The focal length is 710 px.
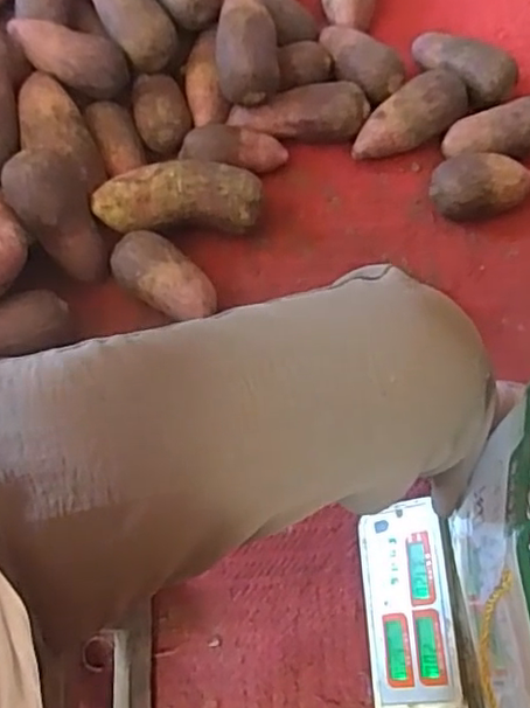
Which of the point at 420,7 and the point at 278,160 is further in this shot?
the point at 420,7

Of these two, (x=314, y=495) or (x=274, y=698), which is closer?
(x=314, y=495)

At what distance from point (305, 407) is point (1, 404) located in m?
0.166

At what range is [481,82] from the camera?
0.908m

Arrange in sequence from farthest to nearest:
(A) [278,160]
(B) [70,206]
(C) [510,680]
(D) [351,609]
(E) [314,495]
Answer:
(A) [278,160]
(B) [70,206]
(D) [351,609]
(C) [510,680]
(E) [314,495]

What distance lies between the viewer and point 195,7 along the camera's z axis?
0.901m

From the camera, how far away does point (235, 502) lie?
0.362 metres

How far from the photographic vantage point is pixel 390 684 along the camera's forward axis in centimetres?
64.5

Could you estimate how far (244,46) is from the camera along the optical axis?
0.867 meters

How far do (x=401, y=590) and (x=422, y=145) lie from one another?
0.550 metres

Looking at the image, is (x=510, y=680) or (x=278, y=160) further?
(x=278, y=160)

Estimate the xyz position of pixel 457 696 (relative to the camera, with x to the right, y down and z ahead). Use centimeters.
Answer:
(17.1, 30.5, 60.6)

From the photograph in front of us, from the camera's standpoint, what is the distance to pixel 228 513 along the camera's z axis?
367mm

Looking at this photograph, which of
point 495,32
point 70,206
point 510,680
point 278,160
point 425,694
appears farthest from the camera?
point 495,32

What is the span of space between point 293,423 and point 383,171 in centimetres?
65.3

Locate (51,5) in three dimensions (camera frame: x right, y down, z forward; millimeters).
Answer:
(-249, -407, 890)

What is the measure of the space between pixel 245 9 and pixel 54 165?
1.005ft

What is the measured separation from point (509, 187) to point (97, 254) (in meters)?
0.487

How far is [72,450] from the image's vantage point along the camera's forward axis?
1.208ft

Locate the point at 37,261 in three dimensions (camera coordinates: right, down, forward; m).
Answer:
(-0.254, -0.103, 0.832)

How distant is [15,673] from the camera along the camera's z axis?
0.332 m

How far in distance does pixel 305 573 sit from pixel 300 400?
17.21 inches

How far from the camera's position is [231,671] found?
68.6cm
